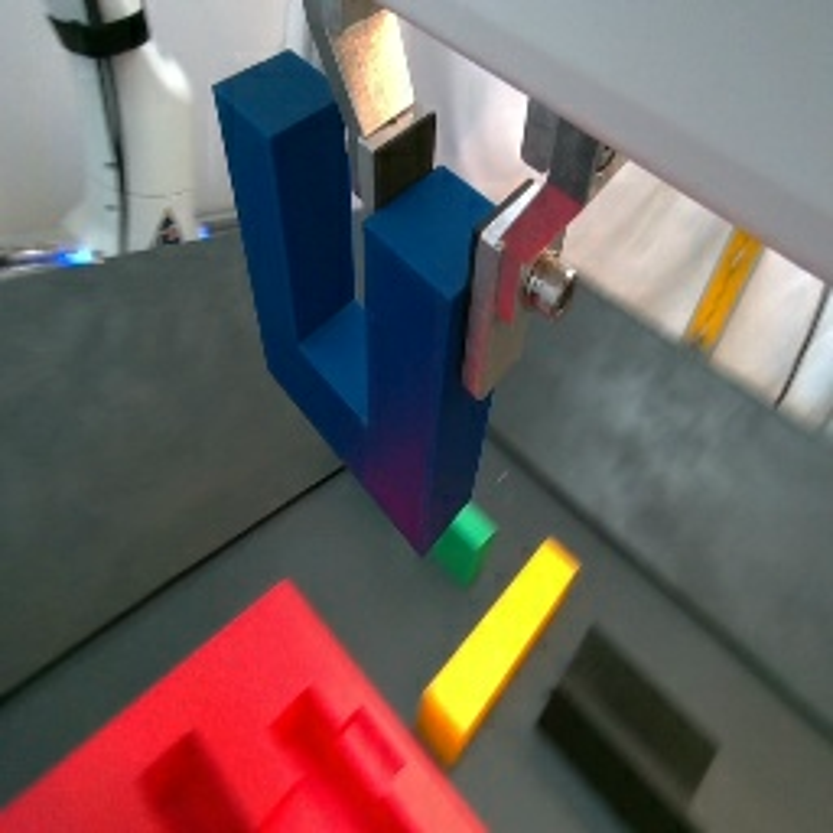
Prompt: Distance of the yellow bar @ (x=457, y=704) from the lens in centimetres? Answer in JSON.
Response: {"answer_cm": 38.1}

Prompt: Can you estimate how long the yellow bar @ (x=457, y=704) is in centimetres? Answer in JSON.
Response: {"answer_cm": 20.5}

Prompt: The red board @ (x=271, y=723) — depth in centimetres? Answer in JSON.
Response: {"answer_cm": 32.3}

